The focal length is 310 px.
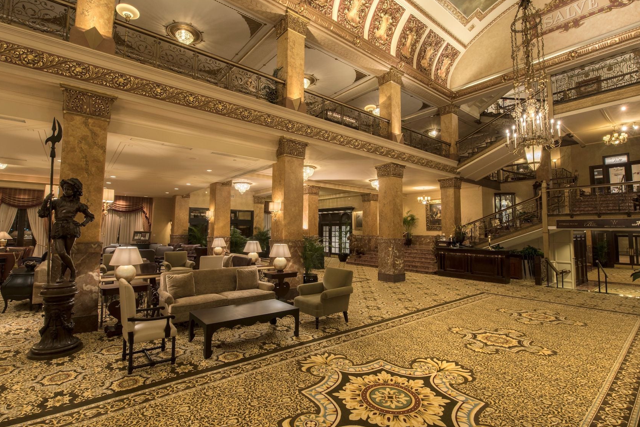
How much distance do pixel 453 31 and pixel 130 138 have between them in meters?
11.4

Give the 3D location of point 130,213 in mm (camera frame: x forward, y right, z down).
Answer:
(16725, -10613, -30)

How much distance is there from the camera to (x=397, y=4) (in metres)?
9.35

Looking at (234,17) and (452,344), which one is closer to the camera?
(452,344)

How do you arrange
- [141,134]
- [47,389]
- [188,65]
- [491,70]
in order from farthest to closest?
[491,70], [188,65], [141,134], [47,389]

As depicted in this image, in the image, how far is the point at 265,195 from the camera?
715 inches

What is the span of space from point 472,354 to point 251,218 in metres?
15.4

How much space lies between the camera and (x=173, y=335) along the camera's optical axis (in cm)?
361

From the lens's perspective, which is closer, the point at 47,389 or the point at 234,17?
the point at 47,389

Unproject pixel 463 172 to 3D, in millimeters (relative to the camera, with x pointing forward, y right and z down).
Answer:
(12397, 5740, -1643)

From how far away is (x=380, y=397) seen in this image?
2.94 m

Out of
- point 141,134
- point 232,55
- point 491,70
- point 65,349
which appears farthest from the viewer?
point 491,70

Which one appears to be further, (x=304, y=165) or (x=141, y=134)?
(x=304, y=165)

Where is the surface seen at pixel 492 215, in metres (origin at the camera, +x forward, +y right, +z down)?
(12.18, 6.72, 0.06)

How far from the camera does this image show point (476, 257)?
10548 mm

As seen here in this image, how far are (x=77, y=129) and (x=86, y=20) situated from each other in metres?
1.87

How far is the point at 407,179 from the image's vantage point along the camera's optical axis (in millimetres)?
13080

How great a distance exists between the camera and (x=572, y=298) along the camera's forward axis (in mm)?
7493

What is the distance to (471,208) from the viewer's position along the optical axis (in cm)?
1514

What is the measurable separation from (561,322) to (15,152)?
1263 centimetres

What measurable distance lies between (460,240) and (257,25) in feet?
32.2

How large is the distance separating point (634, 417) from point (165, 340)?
5085 mm

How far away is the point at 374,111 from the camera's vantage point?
43.9 ft
